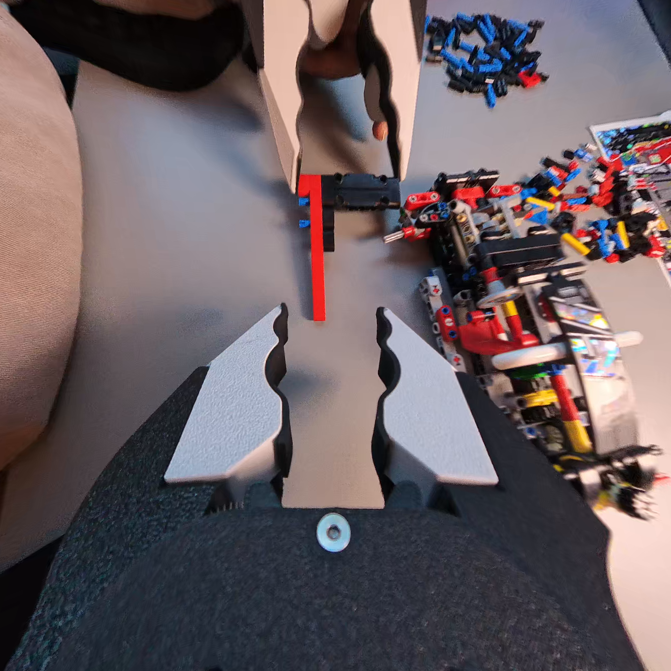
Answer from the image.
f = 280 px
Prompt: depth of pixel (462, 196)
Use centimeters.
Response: 19.9

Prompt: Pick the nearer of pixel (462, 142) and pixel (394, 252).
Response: pixel (394, 252)

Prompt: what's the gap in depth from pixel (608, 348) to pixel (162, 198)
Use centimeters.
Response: 7.4

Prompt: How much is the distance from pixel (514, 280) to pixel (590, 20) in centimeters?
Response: 40.6

